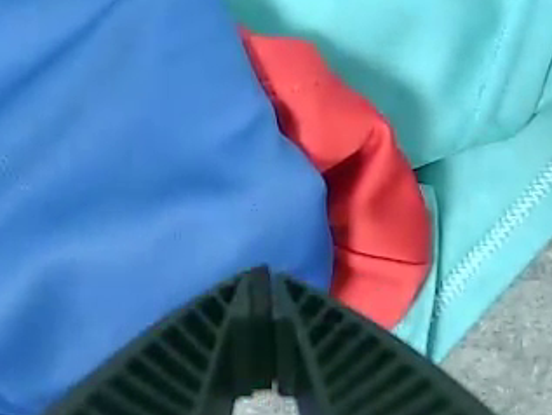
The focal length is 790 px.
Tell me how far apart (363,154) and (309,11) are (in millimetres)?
46

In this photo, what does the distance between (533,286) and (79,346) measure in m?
0.132

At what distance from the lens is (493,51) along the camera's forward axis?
0.721ft

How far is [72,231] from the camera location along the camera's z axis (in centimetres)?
19.2

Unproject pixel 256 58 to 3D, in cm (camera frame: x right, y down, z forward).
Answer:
(-0.5, -3.8, 19.9)

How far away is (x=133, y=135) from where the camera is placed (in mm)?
196

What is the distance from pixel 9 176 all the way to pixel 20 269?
0.023m

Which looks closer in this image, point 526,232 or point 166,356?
point 166,356

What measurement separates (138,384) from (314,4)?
14.0 cm

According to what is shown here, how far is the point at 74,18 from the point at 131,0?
0.016m

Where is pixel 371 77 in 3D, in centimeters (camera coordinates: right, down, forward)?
(2.7, -3.6, 21.7)

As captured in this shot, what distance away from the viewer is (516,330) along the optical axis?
242 millimetres

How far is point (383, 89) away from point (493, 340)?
0.279 ft

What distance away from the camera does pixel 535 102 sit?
0.727ft

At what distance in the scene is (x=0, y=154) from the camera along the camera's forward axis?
0.198 meters

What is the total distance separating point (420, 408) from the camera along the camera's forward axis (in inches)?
3.81

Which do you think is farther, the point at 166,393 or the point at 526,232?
the point at 526,232

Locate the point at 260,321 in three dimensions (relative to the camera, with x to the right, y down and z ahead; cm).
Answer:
(-0.2, 1.7, 12.3)

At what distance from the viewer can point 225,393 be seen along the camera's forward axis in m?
0.116

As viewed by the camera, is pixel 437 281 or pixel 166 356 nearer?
pixel 166 356

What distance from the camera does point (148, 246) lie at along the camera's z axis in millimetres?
190
